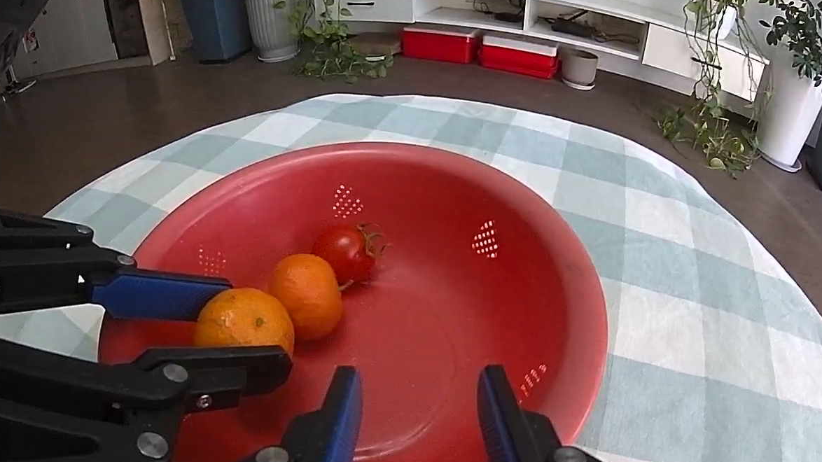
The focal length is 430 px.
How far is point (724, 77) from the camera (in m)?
1.235
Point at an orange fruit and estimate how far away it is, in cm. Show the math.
Position in the image: (304, 281)
Endpoints: (287, 257), (331, 331)
Apparent size = sqrt((331 - 287)^2 + (331 - 257)^2) = 86 px
True size: about 3.8 cm
Depth = focal length * true size / apparent size = 430 * 3.8 / 86 = 19.0 cm
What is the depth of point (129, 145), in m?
1.461
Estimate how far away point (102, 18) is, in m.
2.135
